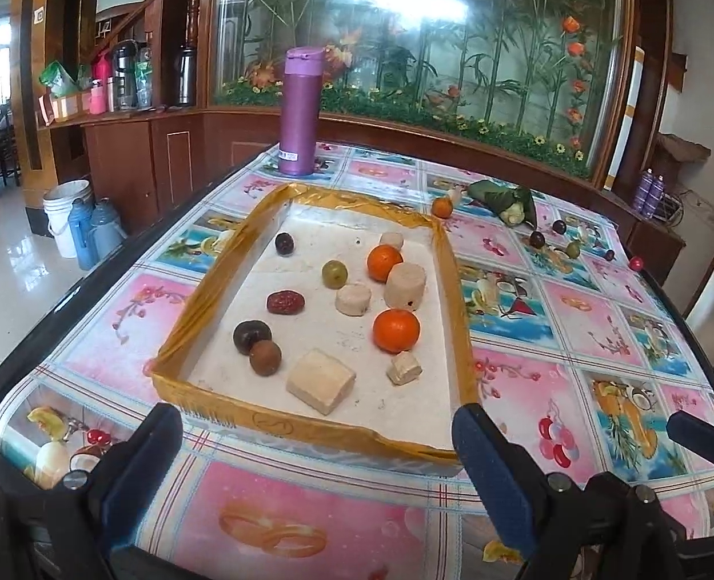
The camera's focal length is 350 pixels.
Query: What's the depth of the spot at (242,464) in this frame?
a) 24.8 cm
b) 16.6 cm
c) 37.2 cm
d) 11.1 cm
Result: b)
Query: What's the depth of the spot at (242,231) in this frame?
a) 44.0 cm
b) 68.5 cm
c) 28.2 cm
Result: c)
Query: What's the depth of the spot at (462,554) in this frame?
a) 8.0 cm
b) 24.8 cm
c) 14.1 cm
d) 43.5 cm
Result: c)
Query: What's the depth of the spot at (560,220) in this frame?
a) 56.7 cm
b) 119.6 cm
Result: a)
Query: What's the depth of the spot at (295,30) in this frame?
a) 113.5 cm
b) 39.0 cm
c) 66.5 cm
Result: a)
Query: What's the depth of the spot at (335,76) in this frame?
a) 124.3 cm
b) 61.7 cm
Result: a)
